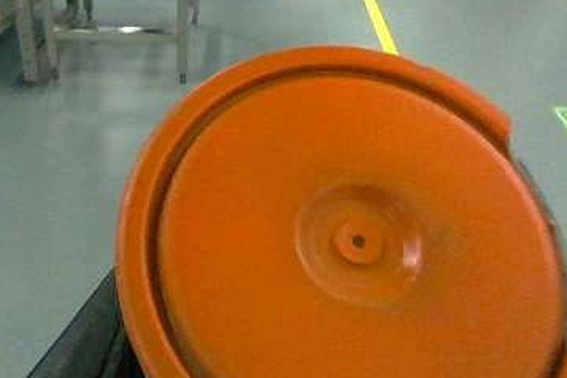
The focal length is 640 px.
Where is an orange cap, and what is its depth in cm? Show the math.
Position in the image: (343, 286)
Edge pixels: (118, 269), (563, 269)
Size in pixels = 563 - 118 = 445 px
True size ≈ 4.6 cm
Distance from the camera = focal length × true size / size in pixels = 640 × 4.6 / 445 = 6.6 cm
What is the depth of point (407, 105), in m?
0.07
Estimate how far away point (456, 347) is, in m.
0.07
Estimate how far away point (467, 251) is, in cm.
6.7
